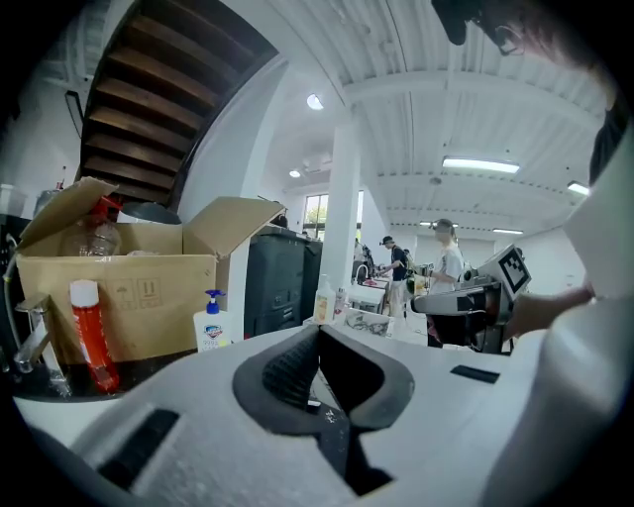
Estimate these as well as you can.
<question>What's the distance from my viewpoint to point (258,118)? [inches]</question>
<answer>Close to 27.0 inches.</answer>
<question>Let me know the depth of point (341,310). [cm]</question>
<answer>It's roughly 94.9 centimeters from the lens.</answer>
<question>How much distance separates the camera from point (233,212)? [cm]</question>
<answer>Around 53.5 centimeters.</answer>
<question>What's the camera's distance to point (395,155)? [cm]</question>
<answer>Maybe 206.3 centimeters.</answer>
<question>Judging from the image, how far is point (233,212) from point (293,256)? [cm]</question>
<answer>My estimate is 66.7 centimeters.</answer>
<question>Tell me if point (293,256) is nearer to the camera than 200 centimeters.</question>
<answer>yes</answer>
